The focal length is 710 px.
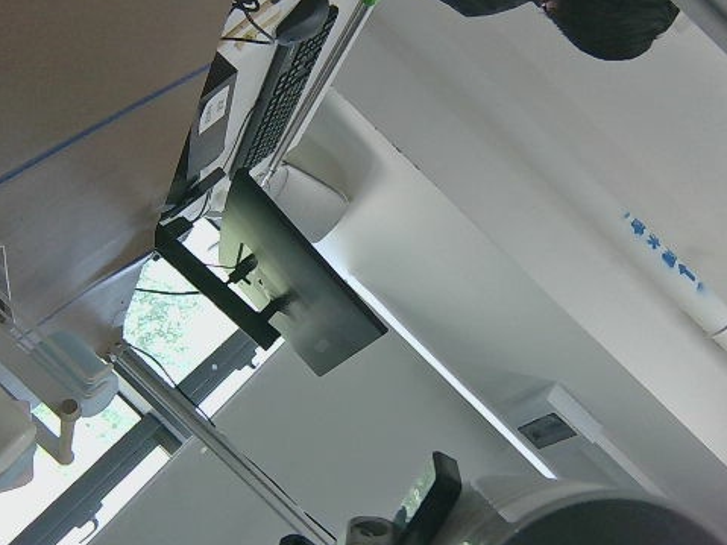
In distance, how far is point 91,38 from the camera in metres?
0.54

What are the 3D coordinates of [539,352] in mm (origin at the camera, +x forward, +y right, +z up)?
(2550, 637, -292)

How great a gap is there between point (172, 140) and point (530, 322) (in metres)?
1.89

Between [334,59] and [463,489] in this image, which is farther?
[334,59]

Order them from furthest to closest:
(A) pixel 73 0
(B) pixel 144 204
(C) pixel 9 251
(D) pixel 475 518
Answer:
(B) pixel 144 204 → (C) pixel 9 251 → (A) pixel 73 0 → (D) pixel 475 518

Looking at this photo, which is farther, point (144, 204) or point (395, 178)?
point (395, 178)

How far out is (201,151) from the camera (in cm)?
104.3

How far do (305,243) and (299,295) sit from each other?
0.15m

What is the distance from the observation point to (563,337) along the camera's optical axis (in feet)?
8.00

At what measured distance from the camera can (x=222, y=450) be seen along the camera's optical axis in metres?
1.34

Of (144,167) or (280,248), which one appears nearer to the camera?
(144,167)

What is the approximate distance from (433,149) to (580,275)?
0.67m

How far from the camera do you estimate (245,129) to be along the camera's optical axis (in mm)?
1364

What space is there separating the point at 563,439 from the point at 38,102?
2453 millimetres

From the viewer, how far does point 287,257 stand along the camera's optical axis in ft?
3.48

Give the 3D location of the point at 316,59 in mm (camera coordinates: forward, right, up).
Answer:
(1339, -89, 401)

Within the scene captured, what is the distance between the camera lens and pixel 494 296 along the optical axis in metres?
2.52

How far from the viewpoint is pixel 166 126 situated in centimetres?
77.4

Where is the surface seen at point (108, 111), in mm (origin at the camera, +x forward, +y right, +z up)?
(648, -233, 147)

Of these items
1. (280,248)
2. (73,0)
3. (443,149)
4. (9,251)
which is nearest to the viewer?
(73,0)

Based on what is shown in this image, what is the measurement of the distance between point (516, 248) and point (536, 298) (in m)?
0.18

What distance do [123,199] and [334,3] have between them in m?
0.59

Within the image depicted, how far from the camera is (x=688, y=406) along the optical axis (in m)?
2.38
